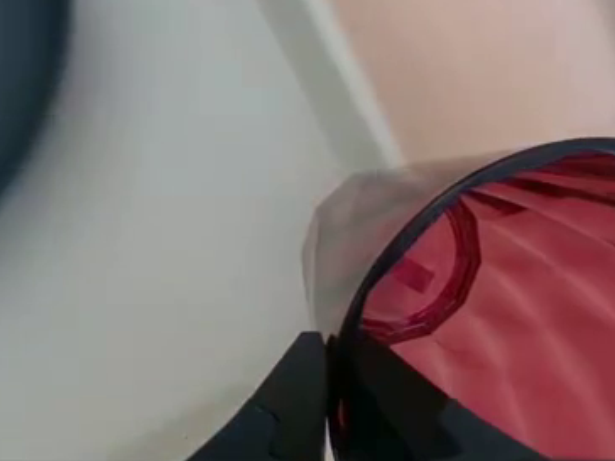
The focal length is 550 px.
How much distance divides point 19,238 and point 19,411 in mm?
77

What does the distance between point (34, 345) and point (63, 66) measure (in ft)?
0.402

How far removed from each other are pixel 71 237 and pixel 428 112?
0.181 m

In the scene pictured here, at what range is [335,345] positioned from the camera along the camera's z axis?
0.097m

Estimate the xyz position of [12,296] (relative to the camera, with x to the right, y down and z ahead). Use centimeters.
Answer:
(-12.9, 2.9, 22.8)

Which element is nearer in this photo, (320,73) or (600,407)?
(600,407)

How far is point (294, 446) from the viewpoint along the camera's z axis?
0.060 metres

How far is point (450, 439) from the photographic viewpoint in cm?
6.3

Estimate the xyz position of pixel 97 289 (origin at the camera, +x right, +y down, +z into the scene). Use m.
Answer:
(-0.095, 0.027, 0.237)

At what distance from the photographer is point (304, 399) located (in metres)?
0.073

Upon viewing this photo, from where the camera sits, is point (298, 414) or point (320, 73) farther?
point (320, 73)

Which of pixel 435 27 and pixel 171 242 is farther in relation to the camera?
pixel 435 27

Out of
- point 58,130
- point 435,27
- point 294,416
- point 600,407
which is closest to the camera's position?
point 294,416

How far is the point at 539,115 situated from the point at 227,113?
16.4cm

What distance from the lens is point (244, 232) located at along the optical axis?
25.4cm

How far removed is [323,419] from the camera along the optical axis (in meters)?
0.070

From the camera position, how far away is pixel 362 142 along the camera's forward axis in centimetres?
24.9

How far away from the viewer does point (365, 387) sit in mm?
78

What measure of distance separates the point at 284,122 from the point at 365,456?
0.201m

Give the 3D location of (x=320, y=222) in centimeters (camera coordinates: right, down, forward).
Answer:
(0.6, -0.4, 26.1)

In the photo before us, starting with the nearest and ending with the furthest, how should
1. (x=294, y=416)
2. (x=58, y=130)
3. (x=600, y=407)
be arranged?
1. (x=294, y=416)
2. (x=600, y=407)
3. (x=58, y=130)

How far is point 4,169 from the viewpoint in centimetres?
22.2

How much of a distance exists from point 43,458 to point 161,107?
0.551 feet
